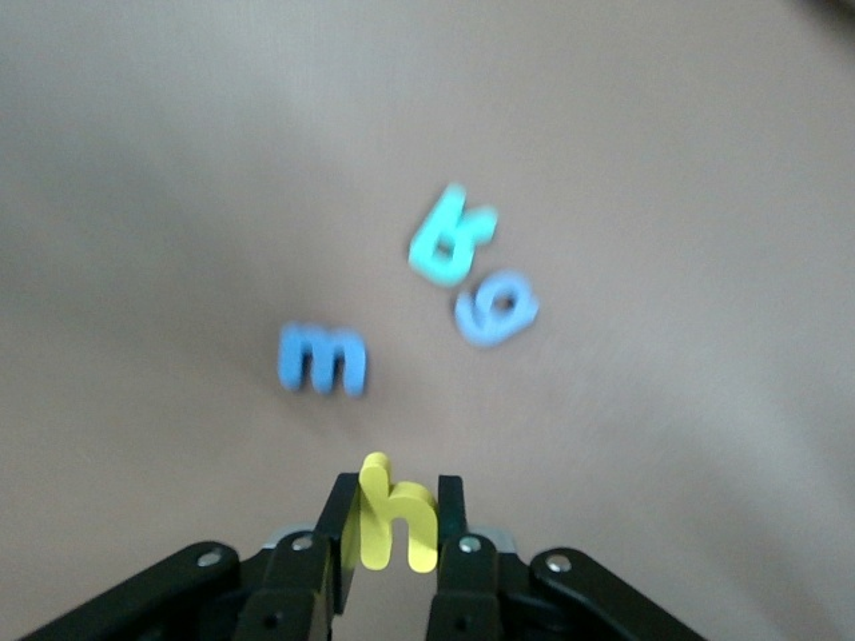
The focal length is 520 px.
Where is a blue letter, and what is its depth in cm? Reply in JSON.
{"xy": [301, 341], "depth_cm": 22.1}
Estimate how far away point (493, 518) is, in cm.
23.9
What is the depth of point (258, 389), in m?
0.230
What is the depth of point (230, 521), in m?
0.235
